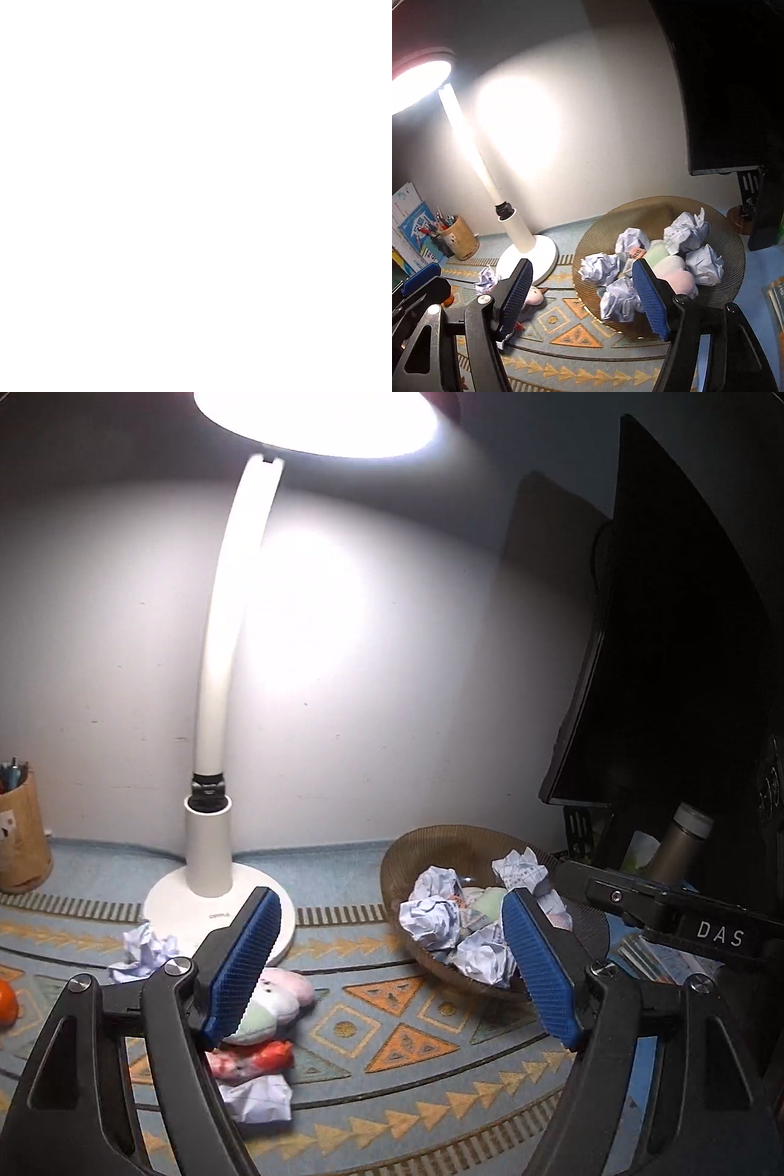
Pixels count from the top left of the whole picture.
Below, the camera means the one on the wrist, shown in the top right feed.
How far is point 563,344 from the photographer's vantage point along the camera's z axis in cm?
21.9

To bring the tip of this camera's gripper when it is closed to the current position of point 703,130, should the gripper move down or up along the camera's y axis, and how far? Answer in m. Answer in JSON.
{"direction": "up", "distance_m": 0.136}

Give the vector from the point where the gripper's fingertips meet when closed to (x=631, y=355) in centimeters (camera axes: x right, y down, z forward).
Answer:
(6.8, 16.9, 5.6)

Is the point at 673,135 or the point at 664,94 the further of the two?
the point at 673,135

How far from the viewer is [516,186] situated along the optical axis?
413mm

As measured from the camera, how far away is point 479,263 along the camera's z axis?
17.31 inches

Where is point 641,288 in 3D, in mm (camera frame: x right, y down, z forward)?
(32, 53, 95)

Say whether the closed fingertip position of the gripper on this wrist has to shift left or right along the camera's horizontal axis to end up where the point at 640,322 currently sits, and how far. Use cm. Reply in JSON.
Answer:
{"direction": "right", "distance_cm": 7.3}

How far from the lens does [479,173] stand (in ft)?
1.033

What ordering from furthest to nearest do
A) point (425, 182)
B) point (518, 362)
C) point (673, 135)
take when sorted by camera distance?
point (425, 182), point (673, 135), point (518, 362)

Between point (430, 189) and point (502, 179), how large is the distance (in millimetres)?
323

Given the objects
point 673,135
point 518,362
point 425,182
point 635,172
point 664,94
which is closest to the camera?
point 518,362

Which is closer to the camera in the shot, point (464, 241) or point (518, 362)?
point (518, 362)

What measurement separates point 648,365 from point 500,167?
47.1 centimetres

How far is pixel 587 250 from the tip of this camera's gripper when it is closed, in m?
0.194

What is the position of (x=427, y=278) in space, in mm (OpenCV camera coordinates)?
(-175, 85, 130)

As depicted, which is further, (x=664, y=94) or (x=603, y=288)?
(x=664, y=94)

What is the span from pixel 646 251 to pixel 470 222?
0.524 m

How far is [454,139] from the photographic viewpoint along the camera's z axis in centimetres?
36.2

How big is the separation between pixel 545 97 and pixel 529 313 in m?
0.401

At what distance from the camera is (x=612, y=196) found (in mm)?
396

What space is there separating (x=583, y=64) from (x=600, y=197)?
273mm

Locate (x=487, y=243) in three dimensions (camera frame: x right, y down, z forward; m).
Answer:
(-0.316, 0.145, 0.509)

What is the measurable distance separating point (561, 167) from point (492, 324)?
33.9 cm

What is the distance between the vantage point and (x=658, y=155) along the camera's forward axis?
33.5cm

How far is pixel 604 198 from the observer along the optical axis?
40.3 centimetres

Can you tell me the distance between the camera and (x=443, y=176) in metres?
0.425
